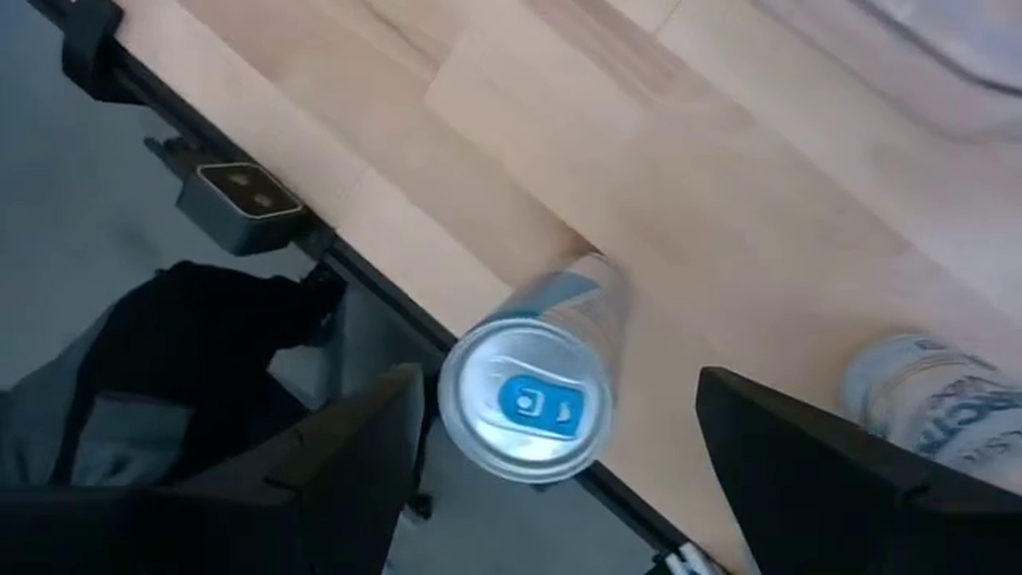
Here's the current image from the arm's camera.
A list sorted from nearest to farthest from the camera puts the metal bracket at (240,192) before the upright blue-topped can at (524,400). Is that order wrong or correct?
a: correct b: wrong
Answer:
b
Turned upside down by a half turn, would the image show the metal bracket at (240,192) in its right half?
a: no b: yes
Answer:
b
With col = int(2 * x / width), which index would the metal bracket at (240,192) get, column 0 or column 1?
a: column 1 b: column 0
Answer:
b
